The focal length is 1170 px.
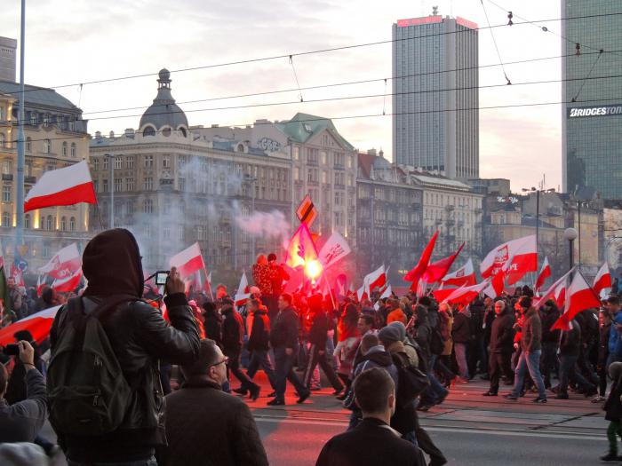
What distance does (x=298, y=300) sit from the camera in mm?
21656

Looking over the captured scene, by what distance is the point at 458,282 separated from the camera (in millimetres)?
28016

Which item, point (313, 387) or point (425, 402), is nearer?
point (425, 402)

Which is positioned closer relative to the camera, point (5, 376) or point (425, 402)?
point (5, 376)

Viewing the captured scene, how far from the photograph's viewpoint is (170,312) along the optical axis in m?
4.83

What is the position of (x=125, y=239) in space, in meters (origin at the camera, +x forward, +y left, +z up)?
(4.76, 0.75, -0.03)

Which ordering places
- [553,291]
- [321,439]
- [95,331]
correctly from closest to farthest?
1. [95,331]
2. [321,439]
3. [553,291]

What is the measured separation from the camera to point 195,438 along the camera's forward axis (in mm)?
5336

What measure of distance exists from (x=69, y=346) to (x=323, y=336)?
13.2m

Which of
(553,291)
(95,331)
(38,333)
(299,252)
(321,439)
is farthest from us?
(299,252)

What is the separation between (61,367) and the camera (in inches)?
177

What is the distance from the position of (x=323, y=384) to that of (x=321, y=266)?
160 inches

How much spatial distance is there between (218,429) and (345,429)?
26.8 feet

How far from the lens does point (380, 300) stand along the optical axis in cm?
2603

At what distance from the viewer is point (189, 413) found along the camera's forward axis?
5410 mm

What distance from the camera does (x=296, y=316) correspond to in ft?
56.3

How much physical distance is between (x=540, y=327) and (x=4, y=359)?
381 inches

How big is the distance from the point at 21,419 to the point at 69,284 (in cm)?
2017

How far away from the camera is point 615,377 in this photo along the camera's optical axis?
1073cm

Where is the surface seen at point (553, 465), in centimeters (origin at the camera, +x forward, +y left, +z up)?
(1086, -225, -216)

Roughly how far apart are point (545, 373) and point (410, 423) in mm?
10212

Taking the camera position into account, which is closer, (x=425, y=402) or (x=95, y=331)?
(x=95, y=331)

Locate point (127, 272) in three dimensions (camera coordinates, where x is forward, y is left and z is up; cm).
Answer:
(472, 74, -16)
